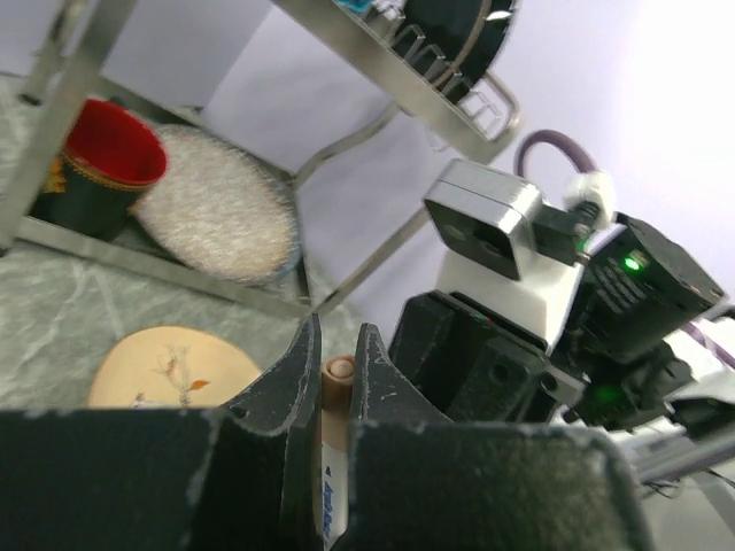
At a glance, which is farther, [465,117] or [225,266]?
[225,266]

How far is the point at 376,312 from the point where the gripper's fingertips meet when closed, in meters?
0.71

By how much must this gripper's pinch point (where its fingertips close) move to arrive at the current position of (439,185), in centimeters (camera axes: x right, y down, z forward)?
(3.4, -5.4, 2.5)

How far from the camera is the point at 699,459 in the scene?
678 mm

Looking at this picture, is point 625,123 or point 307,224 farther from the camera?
point 307,224

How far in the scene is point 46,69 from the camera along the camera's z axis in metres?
0.56

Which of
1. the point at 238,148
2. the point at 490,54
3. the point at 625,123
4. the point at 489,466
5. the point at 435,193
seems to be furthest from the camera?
the point at 238,148

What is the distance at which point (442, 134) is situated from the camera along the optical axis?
18.64 inches

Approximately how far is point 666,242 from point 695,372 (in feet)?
0.49

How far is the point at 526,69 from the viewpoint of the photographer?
66.5cm

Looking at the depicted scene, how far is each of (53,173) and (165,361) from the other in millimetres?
203

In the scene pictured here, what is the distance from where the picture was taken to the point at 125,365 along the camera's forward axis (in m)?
0.42

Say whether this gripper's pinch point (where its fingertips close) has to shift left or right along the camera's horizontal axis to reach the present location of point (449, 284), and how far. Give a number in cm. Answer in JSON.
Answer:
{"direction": "right", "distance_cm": 4.4}

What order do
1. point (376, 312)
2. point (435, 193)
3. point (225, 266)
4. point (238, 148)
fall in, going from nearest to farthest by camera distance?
point (435, 193)
point (225, 266)
point (238, 148)
point (376, 312)

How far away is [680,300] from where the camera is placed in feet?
0.66

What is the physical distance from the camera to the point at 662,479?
70.4 centimetres

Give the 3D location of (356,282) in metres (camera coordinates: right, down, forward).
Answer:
(-0.013, 0.006, 0.633)

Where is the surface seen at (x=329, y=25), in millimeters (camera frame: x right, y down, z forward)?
(-29, -200, 353)

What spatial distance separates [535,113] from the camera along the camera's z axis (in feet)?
2.21

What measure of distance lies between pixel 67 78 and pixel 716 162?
754 millimetres

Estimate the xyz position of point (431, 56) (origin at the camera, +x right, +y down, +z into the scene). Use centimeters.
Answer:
(6.2, -20.9, 42.2)

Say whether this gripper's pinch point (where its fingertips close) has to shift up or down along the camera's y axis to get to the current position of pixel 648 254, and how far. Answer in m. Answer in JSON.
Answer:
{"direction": "up", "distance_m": 0.029}

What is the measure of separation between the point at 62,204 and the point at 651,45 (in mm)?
739

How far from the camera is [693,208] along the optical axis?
0.63m

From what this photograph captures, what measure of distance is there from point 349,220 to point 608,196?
681 millimetres

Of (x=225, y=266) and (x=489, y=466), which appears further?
(x=225, y=266)
